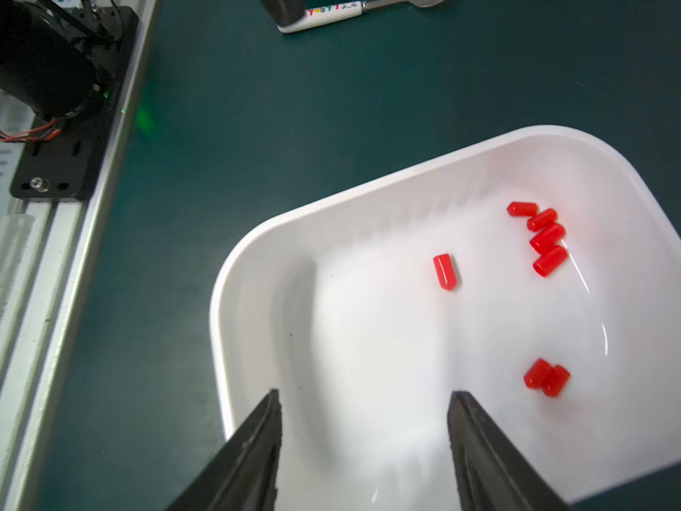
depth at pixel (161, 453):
0.216 m
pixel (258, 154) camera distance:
0.268 m
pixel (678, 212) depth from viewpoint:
0.208 m
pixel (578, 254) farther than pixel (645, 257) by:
0.042 m
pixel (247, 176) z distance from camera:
0.264 m
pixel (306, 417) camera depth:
0.209 m
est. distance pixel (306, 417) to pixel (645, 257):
0.241 m
